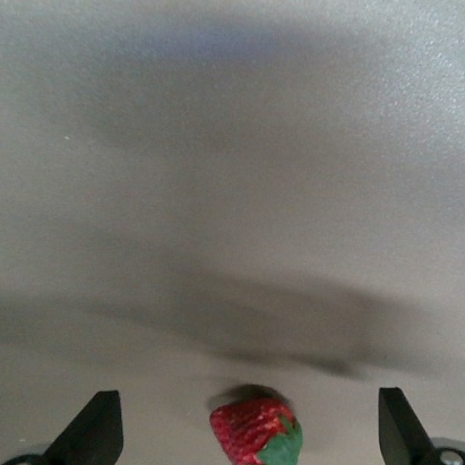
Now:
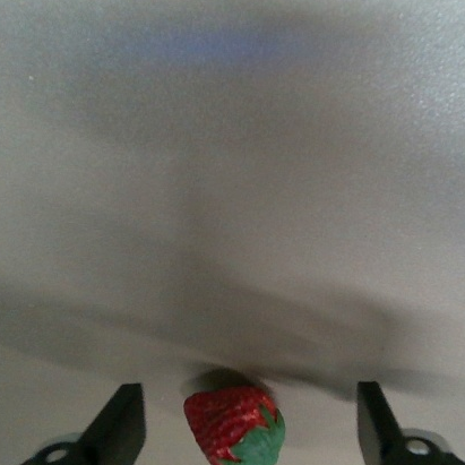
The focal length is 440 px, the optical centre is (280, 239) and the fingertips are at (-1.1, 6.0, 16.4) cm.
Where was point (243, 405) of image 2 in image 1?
[265, 415]
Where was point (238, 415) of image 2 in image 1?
[260, 424]
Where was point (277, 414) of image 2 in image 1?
[295, 421]
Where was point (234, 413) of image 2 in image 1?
[257, 423]
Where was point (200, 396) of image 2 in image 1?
[225, 409]
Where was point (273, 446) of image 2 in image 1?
[293, 450]
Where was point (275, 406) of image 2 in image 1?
[292, 414]
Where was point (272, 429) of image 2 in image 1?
[291, 435]
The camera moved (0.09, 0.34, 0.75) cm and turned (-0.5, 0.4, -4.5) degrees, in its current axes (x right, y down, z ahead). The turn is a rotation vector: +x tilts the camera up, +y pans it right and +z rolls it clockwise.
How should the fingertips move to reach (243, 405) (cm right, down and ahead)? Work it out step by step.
Match in image 1: (265, 415)
Lens distortion: small
Without the rotation = (265, 415) rotated by (0.5, -0.4, 4.5) degrees = (248, 409)
Disparity in x = 248 − 243 = 5 px, too small to triangulate
Depth ≈ 15.3 cm
Right of the camera = (x − centre x) × depth / focal length = (243 − 280) × 15.3 / 440 = -1.3 cm
Down from the camera = (y − centre y) × depth / focal length = (405 − 239) × 15.3 / 440 = 5.8 cm
From the fingertips = (right, down, depth) − fingertips = (-1.3, 5.8, 15.3) − (-1.1, 6.0, 16.4) = (-0.2, -0.2, -1.1) cm
Between the fingers? yes
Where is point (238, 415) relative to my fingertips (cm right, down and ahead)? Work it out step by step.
Match in image 1: (260, 424)
Lens distortion: small
Without the rotation = (260, 424) rotated by (0.5, -0.4, 4.5) degrees = (243, 417)
Disparity in x = 243 − 238 = 5 px, too small to triangulate
Depth ≈ 15.0 cm
Right of the camera = (x − centre x) × depth / focal length = (238 − 280) × 15.0 / 440 = -1.4 cm
Down from the camera = (y − centre y) × depth / focal length = (415 − 239) × 15.0 / 440 = 6.0 cm
From the fingertips = (right, down, depth) − fingertips = (-1.4, 6.0, 15.0) − (-1.1, 6.0, 16.4) = (-0.3, 0.0, -1.4) cm
Between the fingers? yes
